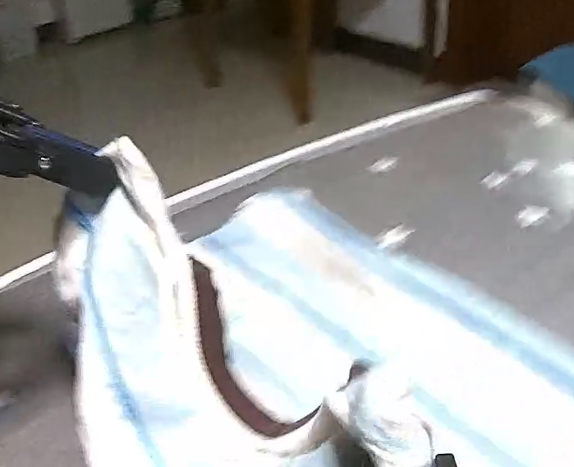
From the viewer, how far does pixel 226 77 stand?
3048mm

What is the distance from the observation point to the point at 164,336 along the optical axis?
0.263 meters

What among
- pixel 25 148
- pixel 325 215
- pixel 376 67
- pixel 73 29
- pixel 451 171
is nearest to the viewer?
pixel 25 148

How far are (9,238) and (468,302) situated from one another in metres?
1.958

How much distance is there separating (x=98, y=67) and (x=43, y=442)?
359.7cm

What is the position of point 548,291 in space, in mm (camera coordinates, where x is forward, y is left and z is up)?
(409, -185, -39)

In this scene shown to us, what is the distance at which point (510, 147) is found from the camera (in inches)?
24.30

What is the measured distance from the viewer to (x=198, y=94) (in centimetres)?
287.0

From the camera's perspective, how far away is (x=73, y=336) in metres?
0.409

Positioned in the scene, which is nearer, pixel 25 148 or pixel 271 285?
pixel 25 148

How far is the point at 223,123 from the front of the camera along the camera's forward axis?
2526 millimetres

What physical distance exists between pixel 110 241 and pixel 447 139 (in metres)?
0.448

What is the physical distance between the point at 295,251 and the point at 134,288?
20.7 centimetres

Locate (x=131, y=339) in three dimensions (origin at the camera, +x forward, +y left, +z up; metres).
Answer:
(0.265, 0.070, -0.045)

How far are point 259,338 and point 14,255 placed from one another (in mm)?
1774

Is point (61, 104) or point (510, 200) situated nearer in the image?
point (510, 200)

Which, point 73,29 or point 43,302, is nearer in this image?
point 43,302

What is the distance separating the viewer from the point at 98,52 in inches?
154.35

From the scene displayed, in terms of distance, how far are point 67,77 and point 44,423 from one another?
3.518 metres

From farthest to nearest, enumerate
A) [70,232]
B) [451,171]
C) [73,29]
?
[73,29]
[451,171]
[70,232]

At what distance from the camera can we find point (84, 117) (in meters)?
2.821

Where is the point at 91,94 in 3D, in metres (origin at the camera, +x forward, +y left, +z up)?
(3.096, 1.048, 0.741)

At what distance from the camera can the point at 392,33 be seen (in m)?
2.878
